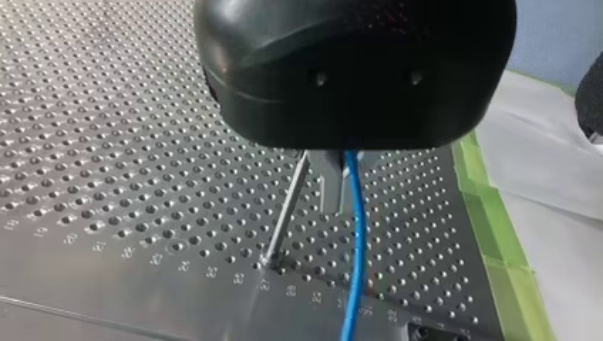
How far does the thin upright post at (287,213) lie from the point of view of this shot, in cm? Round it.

30 cm

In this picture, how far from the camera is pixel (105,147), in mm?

382 mm

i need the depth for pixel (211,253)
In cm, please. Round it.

32 cm

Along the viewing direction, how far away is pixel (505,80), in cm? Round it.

80 cm

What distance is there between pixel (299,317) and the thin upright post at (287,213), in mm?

74 mm

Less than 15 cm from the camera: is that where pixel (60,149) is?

no

